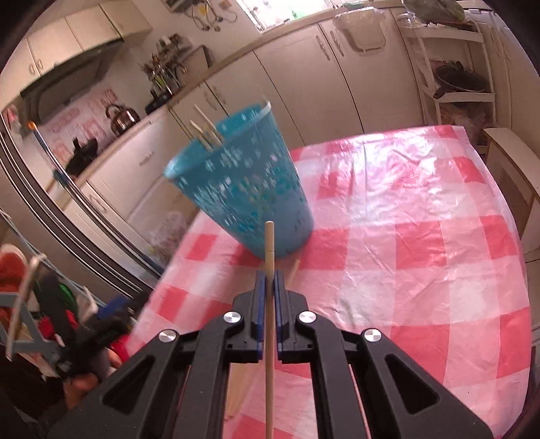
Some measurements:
Judging by eye, the wooden chopstick at (x=268, y=246) is 13 cm from the camera.
Judging by eye, the blue cut-out basket at (x=243, y=189) is 18 cm from the camera.
Judging by eye, the checked tablecloth at (x=405, y=270) is 16 cm from the camera.
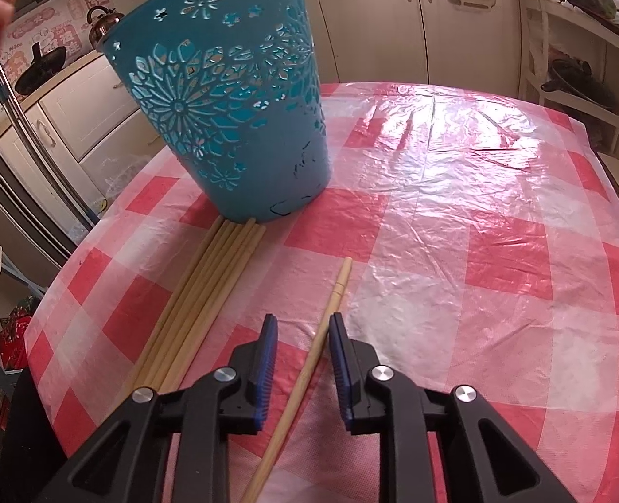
Judging by eye, pixel (x=244, y=329) is 14 cm from the camera.
Judging by eye, the basket at (x=233, y=115) is 12 cm from the camera.
Judging by eye, pixel (x=268, y=267) is 17 cm from the camera.
